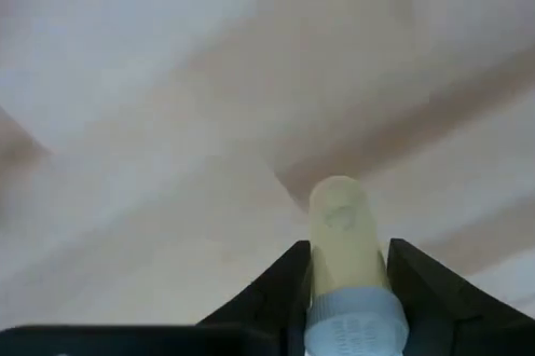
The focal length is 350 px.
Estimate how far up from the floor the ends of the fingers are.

The tips are 6.4 centimetres up.

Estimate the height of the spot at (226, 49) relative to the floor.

It's 0.0 centimetres up.

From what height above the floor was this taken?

The camera is at 14.4 centimetres.

